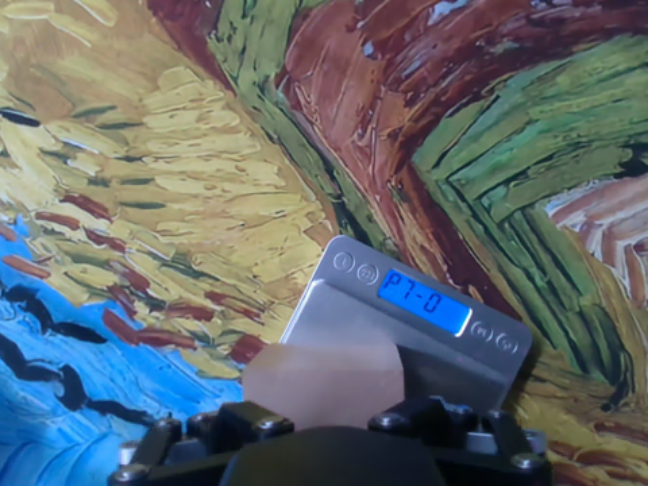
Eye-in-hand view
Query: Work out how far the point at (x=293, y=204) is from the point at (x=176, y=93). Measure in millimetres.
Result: Close to 79 millimetres.
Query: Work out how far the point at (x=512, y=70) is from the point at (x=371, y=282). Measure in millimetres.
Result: Close to 121 millimetres.
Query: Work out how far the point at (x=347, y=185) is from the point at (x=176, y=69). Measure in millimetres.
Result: Close to 101 millimetres.
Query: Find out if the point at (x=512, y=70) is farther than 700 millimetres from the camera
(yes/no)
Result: no
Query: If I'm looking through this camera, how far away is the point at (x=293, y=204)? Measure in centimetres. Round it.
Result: 30 centimetres from the camera.
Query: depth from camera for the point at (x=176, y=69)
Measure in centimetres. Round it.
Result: Close to 30 centimetres.
